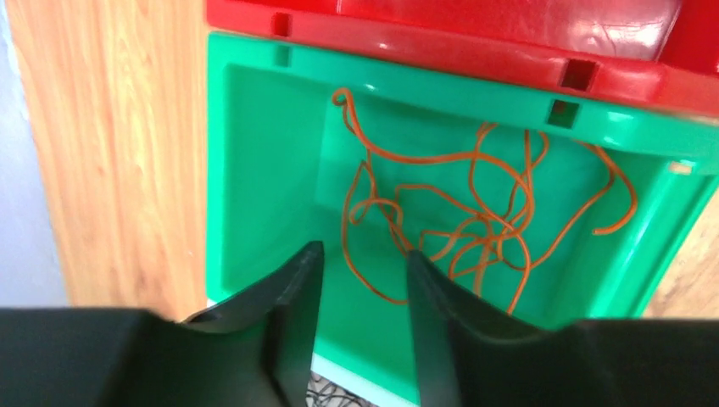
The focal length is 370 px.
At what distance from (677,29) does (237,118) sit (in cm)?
16.8

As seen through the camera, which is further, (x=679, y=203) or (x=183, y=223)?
(x=183, y=223)

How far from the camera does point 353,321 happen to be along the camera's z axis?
6.51 inches

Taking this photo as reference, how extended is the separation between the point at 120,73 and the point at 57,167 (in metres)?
0.147

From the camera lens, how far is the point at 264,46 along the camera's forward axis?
124mm

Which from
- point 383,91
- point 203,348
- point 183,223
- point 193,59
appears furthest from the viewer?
point 183,223

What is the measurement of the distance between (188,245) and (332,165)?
0.527 ft

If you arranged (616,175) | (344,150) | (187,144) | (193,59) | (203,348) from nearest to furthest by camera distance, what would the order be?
(203,348)
(616,175)
(344,150)
(193,59)
(187,144)

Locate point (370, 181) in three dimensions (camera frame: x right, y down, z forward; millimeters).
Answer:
(2, -15, 207)

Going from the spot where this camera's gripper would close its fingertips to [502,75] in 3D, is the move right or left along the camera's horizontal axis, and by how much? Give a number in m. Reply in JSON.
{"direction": "right", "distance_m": 0.037}

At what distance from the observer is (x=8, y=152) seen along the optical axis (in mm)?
337

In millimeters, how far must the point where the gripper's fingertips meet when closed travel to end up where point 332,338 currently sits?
39

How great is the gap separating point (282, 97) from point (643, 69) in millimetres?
130

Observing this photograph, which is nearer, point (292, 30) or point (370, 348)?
point (292, 30)

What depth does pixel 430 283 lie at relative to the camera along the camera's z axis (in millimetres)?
102

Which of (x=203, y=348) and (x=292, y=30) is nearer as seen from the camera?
(x=203, y=348)

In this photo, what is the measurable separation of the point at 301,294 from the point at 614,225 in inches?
4.62

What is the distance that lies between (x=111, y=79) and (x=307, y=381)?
0.286m

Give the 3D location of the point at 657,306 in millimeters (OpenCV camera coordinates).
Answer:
(136, 46, 168)

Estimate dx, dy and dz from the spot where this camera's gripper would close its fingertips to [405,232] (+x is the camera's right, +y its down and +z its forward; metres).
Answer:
(0.023, -0.004, 0.058)

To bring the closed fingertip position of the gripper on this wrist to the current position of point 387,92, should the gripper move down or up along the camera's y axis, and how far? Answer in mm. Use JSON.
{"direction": "up", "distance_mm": 53}

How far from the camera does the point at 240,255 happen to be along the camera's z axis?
17.2cm

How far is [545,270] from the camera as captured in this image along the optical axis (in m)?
0.180

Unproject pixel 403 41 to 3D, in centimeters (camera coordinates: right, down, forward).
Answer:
(1.1, -4.7, 10.4)

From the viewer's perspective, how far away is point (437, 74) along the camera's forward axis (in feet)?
0.340

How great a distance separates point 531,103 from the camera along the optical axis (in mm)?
96

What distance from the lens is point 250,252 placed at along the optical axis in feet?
0.585
